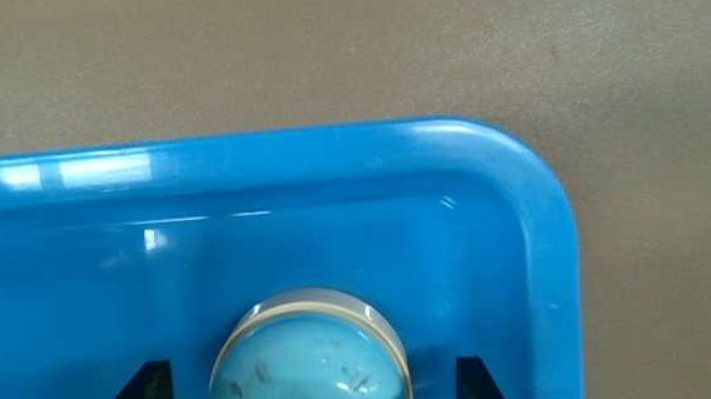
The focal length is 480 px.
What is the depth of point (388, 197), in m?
0.15
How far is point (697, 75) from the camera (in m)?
0.15
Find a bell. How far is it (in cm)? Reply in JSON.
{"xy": [310, 387], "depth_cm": 12.6}
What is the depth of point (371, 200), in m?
0.15
